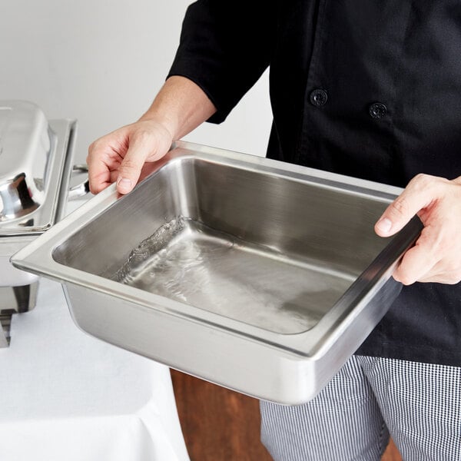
For this image, determine the depth of the point at [378, 351]. Measure in cm. Answer in JSON. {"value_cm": 107}
Give me the depth of the point at [305, 137]. Measure in cm. Answer in JSON. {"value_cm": 108}
How far would I have to move to get from the point at [378, 351] to the stainless steel pan at [230, 268] in a straight line in cm? Answer in JSON. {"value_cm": 18}
Please report the distance between the lens and the stainless steel pan at [230, 268]. Measure in cm. Answer in JSON. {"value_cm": 106}
How far from the camera would you say the point at [209, 207] is in cm? Answer in JSON. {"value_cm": 109}
